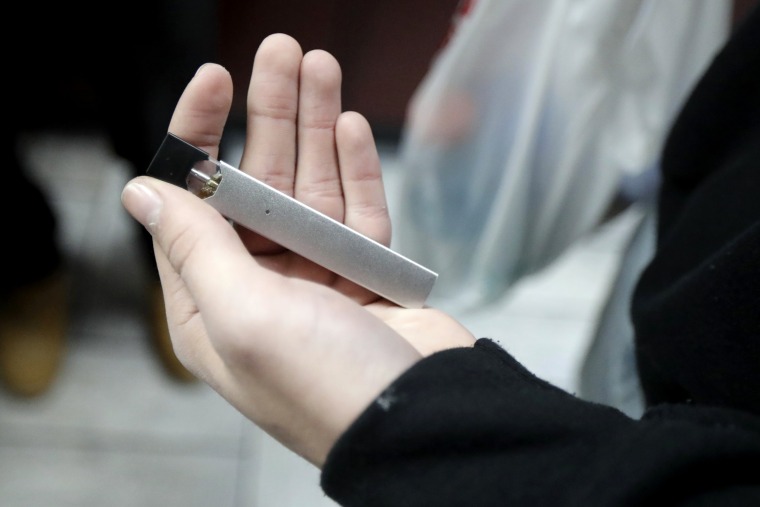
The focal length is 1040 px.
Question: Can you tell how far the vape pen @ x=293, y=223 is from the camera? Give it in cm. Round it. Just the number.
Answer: 31

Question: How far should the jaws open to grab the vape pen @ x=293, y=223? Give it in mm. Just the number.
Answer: 13

